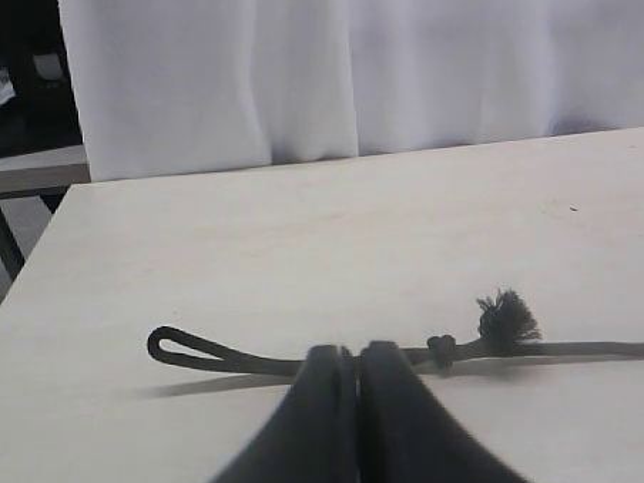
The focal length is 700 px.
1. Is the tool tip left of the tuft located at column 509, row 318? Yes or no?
yes
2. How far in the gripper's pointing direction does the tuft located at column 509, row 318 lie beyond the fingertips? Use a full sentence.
Counting only the direction the gripper points, the tuft located at column 509, row 318 is ahead of the jaw tips by 29.3 cm.
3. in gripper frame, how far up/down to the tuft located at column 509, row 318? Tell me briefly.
Go 12.9 cm down.
